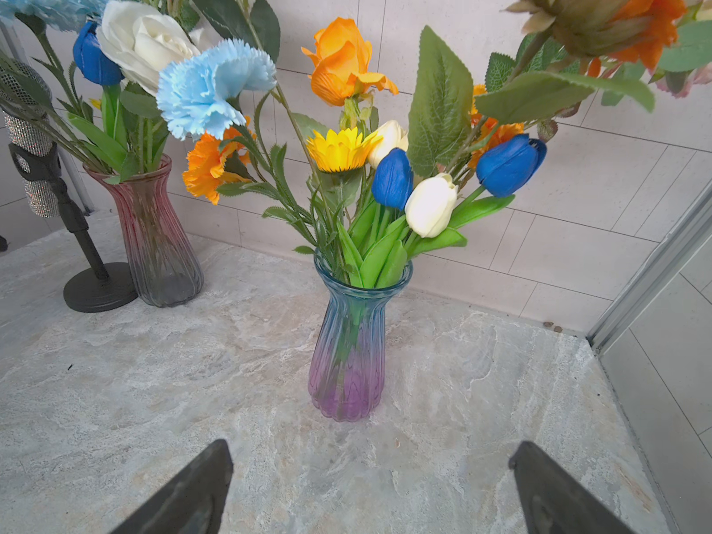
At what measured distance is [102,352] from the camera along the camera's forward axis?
1.474ft

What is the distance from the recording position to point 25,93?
371 millimetres

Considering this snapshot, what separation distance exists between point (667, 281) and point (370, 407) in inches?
20.52

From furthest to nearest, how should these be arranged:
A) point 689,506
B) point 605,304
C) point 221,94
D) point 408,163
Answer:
point 605,304 → point 689,506 → point 408,163 → point 221,94

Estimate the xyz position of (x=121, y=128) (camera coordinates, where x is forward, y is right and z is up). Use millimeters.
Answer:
(376, -276, 152)

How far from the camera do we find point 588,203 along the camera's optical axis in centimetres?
47.0

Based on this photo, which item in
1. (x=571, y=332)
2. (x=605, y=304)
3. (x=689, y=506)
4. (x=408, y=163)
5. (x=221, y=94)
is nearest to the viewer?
(x=221, y=94)

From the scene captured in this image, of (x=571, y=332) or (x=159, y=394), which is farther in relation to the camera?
(x=571, y=332)

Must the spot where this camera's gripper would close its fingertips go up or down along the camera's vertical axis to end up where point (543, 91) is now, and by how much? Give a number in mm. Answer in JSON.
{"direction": "up", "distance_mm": 143}

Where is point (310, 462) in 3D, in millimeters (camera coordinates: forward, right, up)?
(356, -54, -220)

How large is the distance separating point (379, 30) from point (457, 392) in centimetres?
50.5

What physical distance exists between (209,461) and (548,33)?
0.755ft

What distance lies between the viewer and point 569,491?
6.8 cm

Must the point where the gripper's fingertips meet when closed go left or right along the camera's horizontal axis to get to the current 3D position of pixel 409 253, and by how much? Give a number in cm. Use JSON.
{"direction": "right", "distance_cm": 4.2}

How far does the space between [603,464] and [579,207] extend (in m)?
0.36

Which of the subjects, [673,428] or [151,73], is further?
[673,428]

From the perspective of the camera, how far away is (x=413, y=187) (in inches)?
9.33

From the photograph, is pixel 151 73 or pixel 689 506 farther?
pixel 689 506

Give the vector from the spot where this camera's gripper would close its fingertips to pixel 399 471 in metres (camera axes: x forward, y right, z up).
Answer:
(0.261, 0.048, -0.179)

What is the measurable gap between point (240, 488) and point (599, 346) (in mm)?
657

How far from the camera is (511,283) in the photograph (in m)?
0.58

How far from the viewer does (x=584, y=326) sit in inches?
22.73

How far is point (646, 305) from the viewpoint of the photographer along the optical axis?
48.9 cm

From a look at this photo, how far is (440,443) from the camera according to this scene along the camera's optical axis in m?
0.38

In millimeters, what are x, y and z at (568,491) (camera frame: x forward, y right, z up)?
(68, 52, -51)

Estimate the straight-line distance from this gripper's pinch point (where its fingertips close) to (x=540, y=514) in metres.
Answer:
0.05

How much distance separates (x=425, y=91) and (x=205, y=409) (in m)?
0.42
